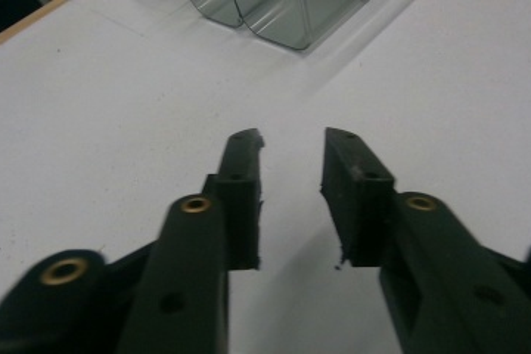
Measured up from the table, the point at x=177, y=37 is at 0.0 inches.
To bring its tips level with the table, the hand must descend 1.3 inches.
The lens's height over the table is 4.7 inches.
